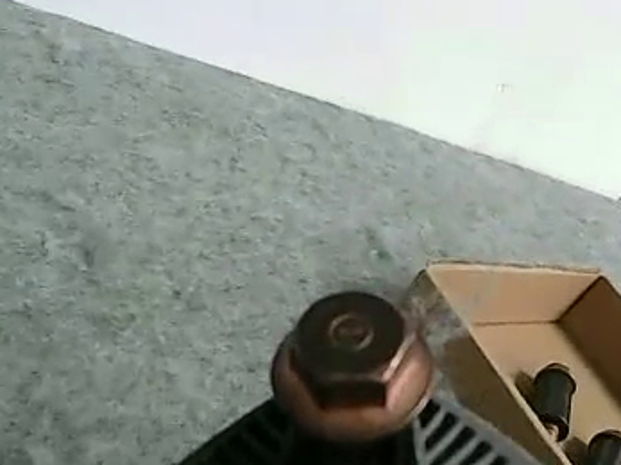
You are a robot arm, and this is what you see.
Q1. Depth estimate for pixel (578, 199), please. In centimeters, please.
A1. Approximately 60.2 cm

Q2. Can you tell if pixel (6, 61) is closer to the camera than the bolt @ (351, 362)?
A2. No

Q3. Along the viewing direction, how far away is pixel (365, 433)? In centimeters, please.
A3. Approximately 10.8 cm

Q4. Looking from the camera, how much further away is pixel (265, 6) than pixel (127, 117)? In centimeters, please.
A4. Approximately 9.1 cm

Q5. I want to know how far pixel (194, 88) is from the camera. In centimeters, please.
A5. Approximately 44.1 cm

